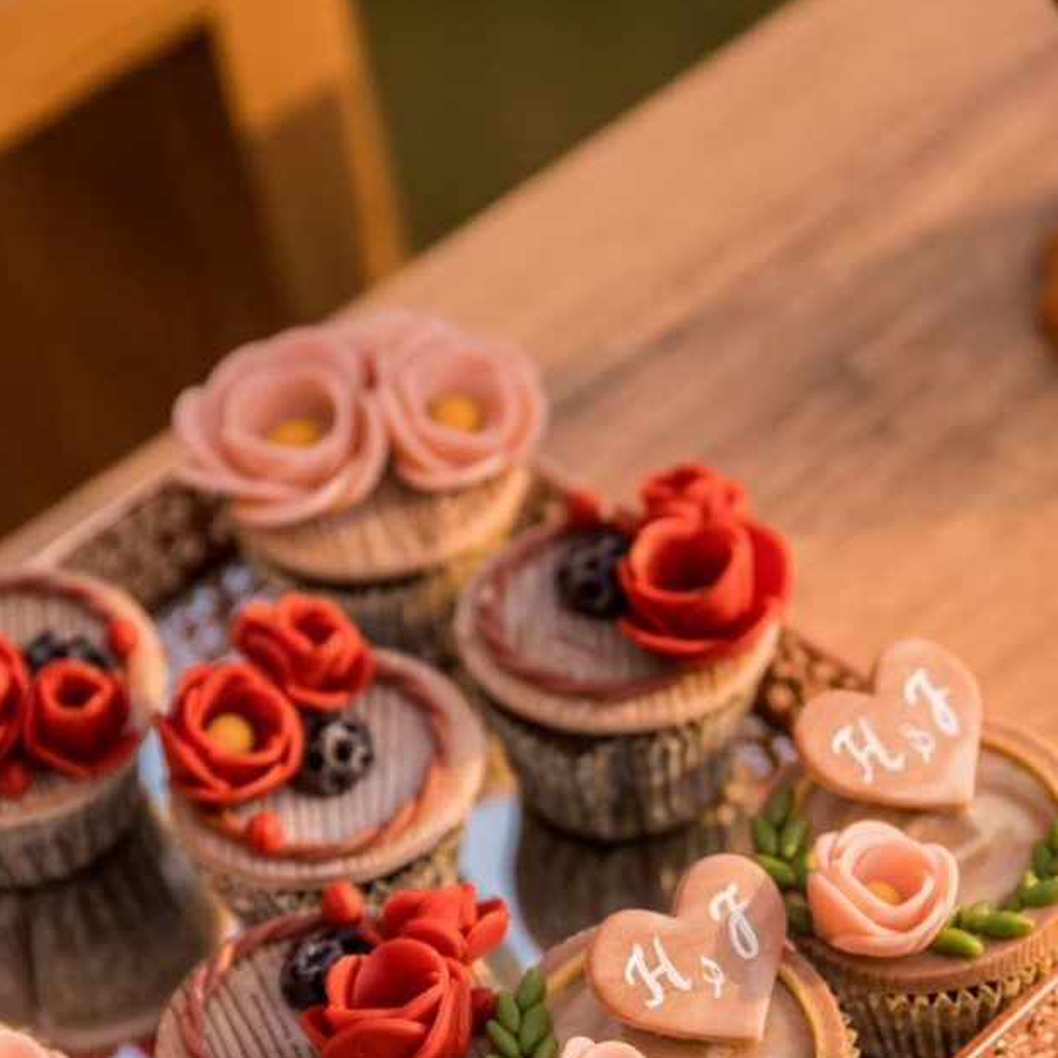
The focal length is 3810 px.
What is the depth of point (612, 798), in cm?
82.5
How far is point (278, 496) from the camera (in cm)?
83.5
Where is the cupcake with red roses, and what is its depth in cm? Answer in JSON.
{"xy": [627, 649], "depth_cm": 80.9}
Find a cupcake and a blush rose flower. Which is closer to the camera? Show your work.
Cupcake: pixel (927, 856), depth ≈ 74.1 cm
Blush rose flower: pixel (283, 428), depth ≈ 85.4 cm
Comparison: 74.1 < 85.4
Closer: cupcake
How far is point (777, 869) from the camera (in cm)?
75.7
